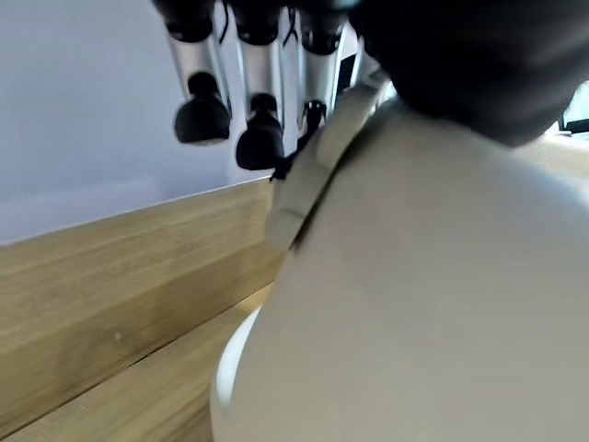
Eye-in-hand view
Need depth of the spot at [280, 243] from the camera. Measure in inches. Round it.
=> 4 in.
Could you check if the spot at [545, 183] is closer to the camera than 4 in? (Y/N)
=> Y.
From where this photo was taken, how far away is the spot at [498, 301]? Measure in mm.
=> 62 mm.
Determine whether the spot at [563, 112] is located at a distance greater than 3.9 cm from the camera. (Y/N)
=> Y.
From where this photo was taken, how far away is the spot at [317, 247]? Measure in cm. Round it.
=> 8 cm.
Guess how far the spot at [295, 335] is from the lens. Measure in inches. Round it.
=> 3 in.
